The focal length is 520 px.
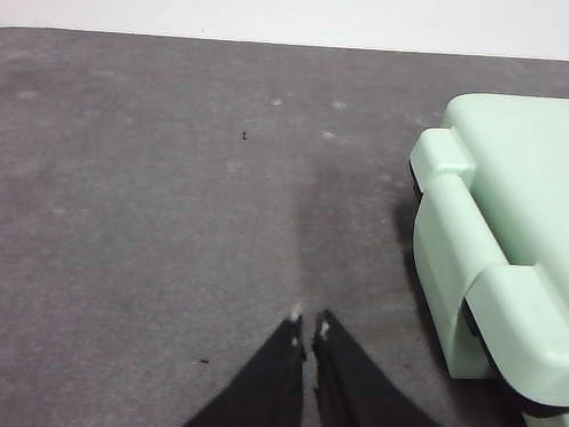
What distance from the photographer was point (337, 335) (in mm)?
106

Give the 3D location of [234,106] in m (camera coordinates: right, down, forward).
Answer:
(-0.048, -0.105, 0.508)

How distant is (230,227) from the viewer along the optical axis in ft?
1.135

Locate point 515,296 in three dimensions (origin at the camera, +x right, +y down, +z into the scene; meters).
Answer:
(0.086, 0.031, 0.190)

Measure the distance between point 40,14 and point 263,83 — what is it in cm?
30.3

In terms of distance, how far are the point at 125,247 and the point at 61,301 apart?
0.051m

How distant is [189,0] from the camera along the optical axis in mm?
643

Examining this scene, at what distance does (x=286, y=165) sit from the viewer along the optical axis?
1.370 feet

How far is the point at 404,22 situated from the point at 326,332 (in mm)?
638

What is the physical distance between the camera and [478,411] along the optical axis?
0.240m

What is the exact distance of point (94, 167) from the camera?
399mm

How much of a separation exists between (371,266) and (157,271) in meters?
0.128

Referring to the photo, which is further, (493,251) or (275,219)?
(275,219)

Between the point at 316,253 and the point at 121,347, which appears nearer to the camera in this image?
the point at 121,347

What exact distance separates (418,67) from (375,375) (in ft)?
2.002

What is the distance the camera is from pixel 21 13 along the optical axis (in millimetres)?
646

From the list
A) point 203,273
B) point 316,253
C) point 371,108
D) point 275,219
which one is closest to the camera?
point 203,273

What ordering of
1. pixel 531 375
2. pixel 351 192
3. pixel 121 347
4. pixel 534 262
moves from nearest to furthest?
pixel 531 375 < pixel 534 262 < pixel 121 347 < pixel 351 192

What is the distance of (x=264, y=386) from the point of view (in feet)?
0.286

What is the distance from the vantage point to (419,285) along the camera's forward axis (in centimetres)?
30.9

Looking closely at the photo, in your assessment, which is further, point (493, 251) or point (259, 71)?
point (259, 71)

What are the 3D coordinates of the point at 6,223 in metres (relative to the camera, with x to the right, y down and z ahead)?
(-0.174, 0.006, 0.338)

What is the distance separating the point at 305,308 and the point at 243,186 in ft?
0.424
